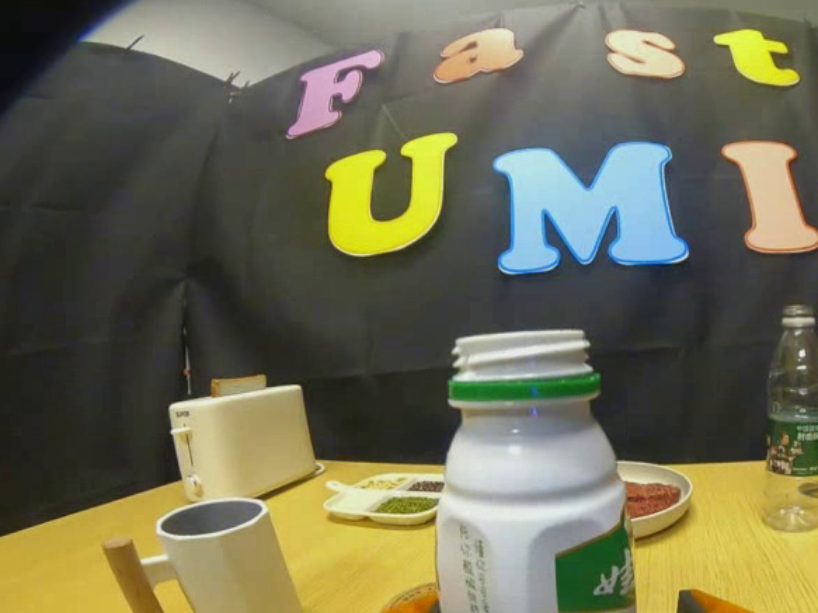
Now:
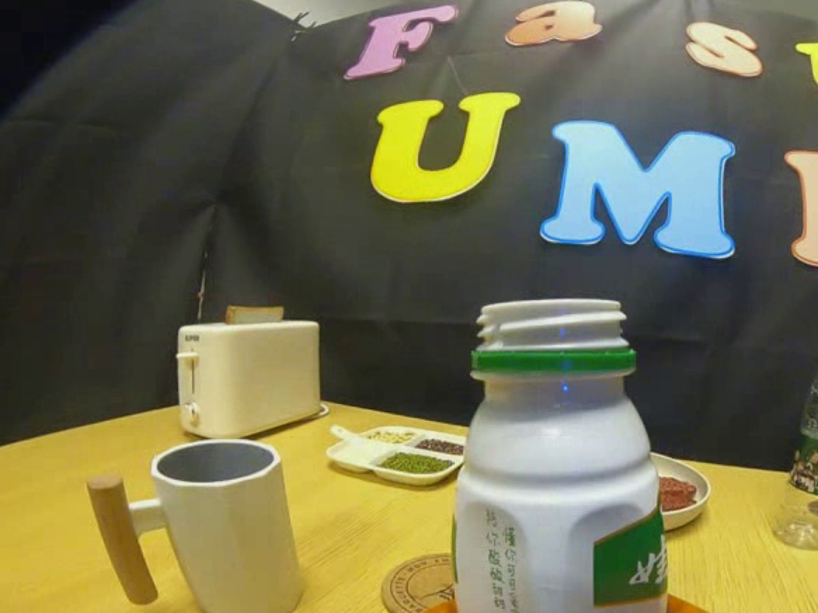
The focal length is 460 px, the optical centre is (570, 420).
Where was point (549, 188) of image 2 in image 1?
[500, 221]
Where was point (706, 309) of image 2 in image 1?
[671, 314]
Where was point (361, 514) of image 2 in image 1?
[360, 556]
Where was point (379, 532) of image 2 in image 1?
[377, 570]
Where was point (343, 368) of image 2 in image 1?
[331, 425]
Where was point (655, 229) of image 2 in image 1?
[608, 244]
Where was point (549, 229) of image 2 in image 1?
[506, 261]
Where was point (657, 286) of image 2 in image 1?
[619, 300]
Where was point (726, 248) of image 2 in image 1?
[680, 252]
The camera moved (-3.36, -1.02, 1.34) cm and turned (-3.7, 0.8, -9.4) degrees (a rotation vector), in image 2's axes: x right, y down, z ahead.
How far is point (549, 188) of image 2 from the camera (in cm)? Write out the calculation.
Match in image 1: (500, 221)
Lens distortion: too large to triangulate
Depth: about 75.4 cm
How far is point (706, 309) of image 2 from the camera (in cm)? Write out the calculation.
Match in image 1: (671, 314)
Lens distortion: too large to triangulate
Depth: about 75.2 cm
